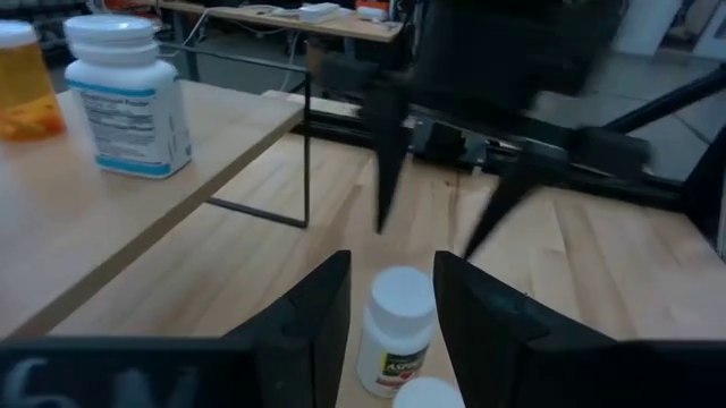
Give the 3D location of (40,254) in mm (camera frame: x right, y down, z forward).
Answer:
(-146, 21, 163)

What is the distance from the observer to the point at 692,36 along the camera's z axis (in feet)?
13.39

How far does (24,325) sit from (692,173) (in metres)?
0.71

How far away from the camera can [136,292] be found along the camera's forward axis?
0.33 m

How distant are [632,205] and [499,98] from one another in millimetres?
514

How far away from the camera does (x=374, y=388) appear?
0.881ft

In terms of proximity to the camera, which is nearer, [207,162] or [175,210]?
[175,210]

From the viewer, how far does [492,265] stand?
1.324 ft

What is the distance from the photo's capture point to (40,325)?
142mm

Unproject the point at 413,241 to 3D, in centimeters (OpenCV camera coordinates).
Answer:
(5.5, 4.0, 42.5)

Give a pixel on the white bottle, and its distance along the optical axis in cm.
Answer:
[398, 329], 22.8 cm

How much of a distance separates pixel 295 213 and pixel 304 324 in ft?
1.29

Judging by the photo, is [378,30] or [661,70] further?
[661,70]

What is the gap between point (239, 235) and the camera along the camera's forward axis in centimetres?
40.8

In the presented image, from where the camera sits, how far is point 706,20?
3.96 m

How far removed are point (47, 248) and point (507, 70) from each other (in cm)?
21.8

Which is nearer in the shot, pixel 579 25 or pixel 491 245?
pixel 579 25

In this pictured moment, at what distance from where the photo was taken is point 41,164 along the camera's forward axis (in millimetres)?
221
